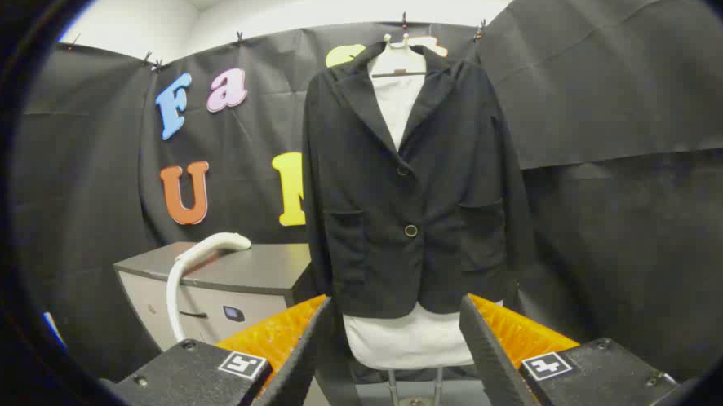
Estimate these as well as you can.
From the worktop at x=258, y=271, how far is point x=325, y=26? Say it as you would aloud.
one thousand one hundred thirty-five millimetres
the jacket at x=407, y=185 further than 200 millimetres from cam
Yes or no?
yes
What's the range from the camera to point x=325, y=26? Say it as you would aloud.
nine hundred eight millimetres
